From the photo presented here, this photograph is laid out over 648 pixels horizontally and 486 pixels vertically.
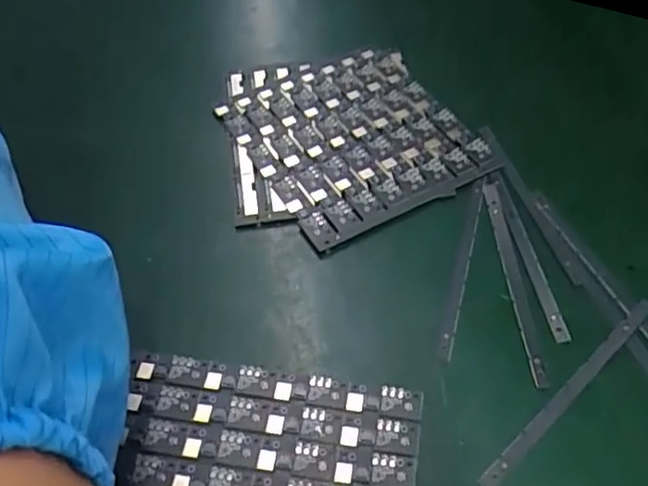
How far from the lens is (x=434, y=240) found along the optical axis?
0.852 ft

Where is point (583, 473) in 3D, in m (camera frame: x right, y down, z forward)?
(0.081, 0.072, 0.198)

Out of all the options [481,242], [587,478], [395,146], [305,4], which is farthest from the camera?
[305,4]

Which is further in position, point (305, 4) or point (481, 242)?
point (305, 4)

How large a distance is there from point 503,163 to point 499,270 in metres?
0.06

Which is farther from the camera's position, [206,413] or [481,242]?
[481,242]

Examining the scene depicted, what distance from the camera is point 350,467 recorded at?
202mm

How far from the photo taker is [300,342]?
0.23 meters

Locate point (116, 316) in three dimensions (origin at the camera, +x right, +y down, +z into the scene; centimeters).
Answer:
(-6.0, 2.1, 18.4)

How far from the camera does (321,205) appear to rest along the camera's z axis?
26.9 centimetres

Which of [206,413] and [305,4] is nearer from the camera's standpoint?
[206,413]

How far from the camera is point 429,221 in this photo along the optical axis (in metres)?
0.27

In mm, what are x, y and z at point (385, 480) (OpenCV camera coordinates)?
(19, 74, 198)

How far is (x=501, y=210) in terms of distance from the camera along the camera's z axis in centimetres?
26.5

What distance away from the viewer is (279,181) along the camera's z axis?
278 millimetres

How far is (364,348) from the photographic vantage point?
0.749ft

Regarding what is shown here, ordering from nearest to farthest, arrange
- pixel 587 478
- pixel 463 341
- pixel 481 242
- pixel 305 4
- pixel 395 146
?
1. pixel 587 478
2. pixel 463 341
3. pixel 481 242
4. pixel 395 146
5. pixel 305 4

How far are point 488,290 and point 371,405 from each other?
6.5 cm

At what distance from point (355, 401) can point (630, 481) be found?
8.9 centimetres

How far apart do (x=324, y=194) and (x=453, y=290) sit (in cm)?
7.1

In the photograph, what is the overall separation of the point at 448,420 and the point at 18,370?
0.13 m

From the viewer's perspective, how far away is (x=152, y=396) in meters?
0.22
